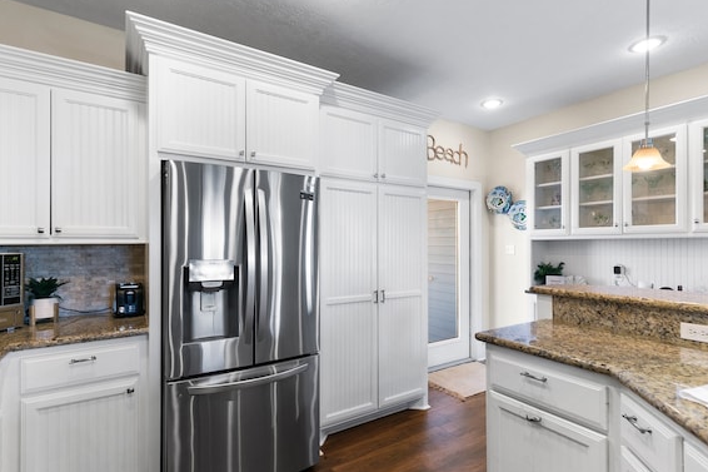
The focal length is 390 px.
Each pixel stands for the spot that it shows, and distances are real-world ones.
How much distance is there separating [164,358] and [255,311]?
477 millimetres

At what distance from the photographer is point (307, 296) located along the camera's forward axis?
223cm

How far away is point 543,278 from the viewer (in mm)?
3815

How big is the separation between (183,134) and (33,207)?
0.84 m

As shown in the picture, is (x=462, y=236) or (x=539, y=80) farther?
(x=462, y=236)

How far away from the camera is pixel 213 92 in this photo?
2098 millimetres

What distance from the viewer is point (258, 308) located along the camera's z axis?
81.1 inches

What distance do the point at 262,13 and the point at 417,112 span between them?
1303mm

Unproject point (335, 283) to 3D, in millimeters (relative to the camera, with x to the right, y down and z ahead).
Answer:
(-125, 329, 2651)

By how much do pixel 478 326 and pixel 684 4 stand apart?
329 cm

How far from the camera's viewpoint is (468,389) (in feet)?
11.6

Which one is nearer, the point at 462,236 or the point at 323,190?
the point at 323,190

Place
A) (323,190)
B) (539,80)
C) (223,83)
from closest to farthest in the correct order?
(223,83) < (323,190) < (539,80)

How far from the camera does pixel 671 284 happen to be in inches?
122

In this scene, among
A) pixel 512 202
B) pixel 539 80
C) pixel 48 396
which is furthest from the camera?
pixel 512 202

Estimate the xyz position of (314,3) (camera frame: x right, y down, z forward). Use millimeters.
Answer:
(-223, -1321, 2215)

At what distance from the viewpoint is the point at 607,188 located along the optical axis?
327cm

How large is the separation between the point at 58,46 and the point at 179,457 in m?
2.43

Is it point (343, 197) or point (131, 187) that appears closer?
point (131, 187)

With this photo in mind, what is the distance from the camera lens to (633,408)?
1.18m

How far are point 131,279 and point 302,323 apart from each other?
46.6 inches

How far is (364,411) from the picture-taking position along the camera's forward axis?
278cm

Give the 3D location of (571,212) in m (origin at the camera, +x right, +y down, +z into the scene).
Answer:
(1.97, -0.21, 3.47)
